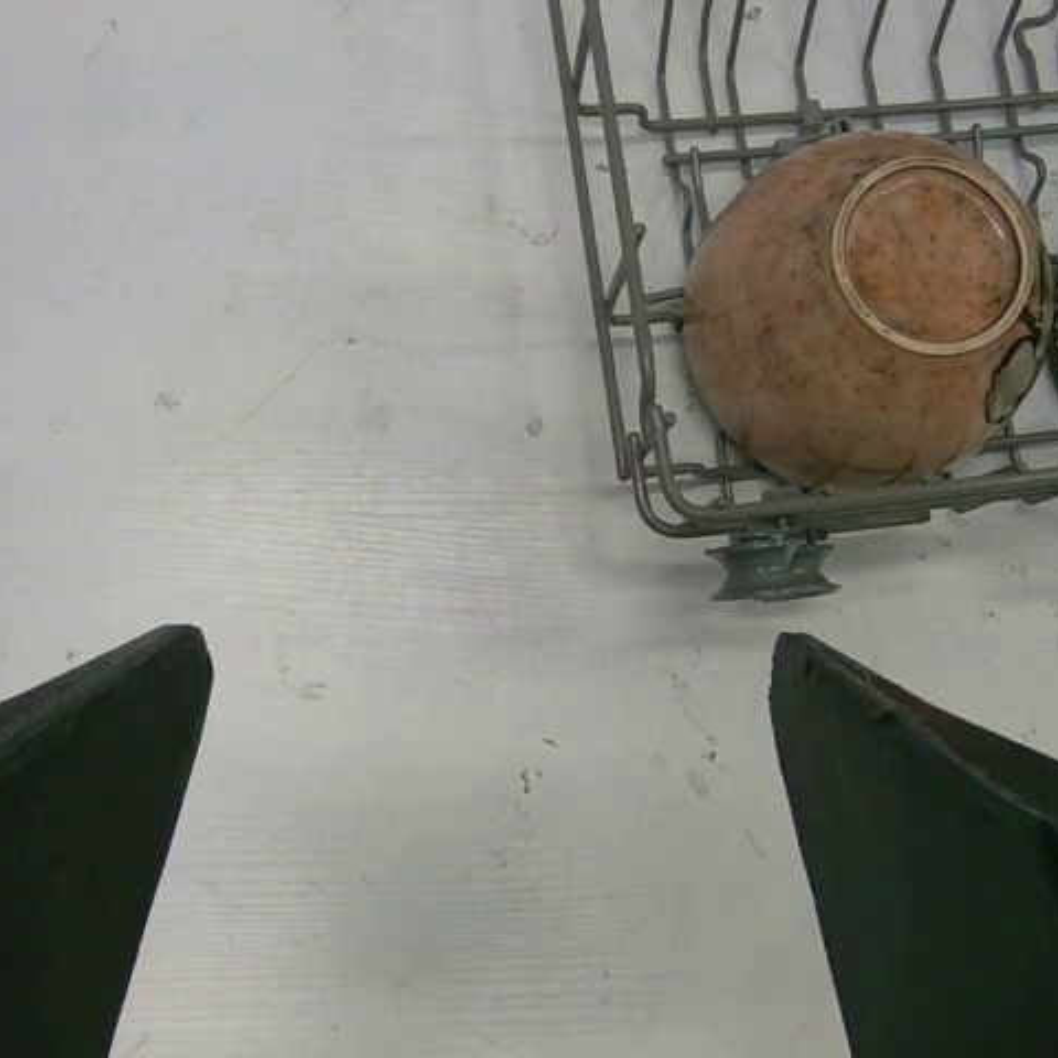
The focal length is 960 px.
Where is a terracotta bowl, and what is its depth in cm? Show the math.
Position in the image: (865, 331)
Edges: (737, 442), (999, 180)
Apparent span = sqrt((999 - 737)**2 + (442 - 180)**2) = 371 px
True span ~ 11.4 cm
Distance from the camera = focal length * true span / apparent span = 960 * 11.4 / 371 = 29.5 cm
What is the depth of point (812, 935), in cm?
34.3
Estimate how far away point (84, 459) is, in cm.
34.8
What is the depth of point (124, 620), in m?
0.341
